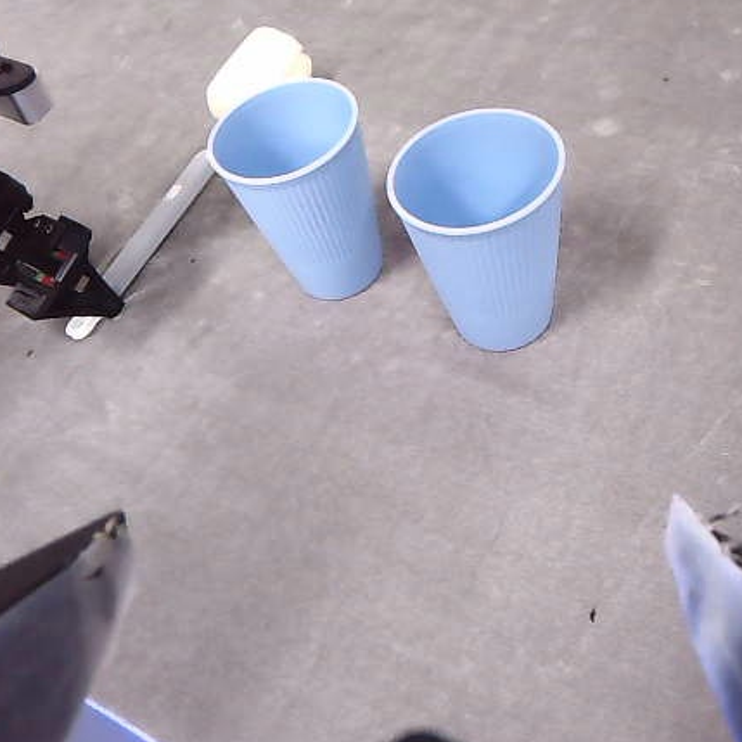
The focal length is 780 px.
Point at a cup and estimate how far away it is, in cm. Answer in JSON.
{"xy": [474, 184], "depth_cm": 40.5}
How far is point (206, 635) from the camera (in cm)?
37.6
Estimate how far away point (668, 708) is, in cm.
31.4
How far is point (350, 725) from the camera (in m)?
0.338
